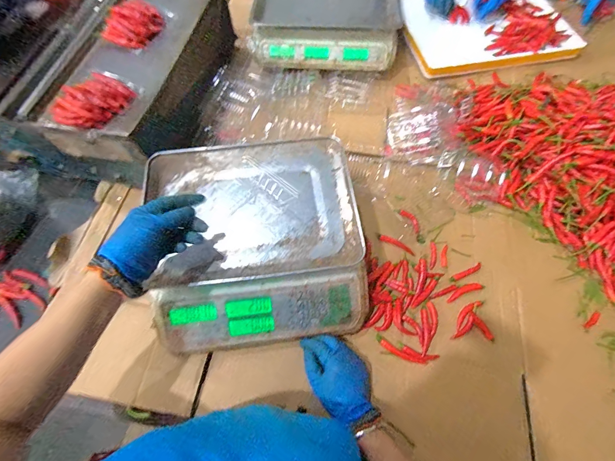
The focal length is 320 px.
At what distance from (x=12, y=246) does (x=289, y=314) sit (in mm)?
550

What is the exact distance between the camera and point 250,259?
470 mm

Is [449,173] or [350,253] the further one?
[449,173]

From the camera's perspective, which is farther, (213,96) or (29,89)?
(213,96)

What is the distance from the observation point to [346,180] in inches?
20.55

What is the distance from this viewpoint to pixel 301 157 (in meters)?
0.545

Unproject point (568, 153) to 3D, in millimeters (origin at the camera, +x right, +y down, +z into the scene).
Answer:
(472, -139, 577)

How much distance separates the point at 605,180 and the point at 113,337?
0.884 m

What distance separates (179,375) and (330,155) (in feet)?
1.417

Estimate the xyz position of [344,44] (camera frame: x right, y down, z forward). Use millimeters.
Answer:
(86, -431, 739)

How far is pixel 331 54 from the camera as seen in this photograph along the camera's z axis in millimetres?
743

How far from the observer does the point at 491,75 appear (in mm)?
767

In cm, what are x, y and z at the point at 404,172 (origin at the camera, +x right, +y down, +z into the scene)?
(19.6, -11.7, 64.6)

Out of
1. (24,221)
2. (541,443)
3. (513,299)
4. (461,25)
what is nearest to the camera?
(541,443)

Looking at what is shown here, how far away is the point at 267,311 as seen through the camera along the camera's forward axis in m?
0.495

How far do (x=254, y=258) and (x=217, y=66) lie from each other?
480mm

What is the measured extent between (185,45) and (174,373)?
23.59 inches

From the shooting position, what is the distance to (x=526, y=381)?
0.488m

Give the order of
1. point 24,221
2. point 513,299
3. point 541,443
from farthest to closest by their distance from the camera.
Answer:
point 24,221
point 513,299
point 541,443

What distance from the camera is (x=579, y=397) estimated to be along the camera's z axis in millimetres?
470

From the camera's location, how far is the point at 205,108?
0.682 meters

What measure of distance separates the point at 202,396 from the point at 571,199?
0.720 meters
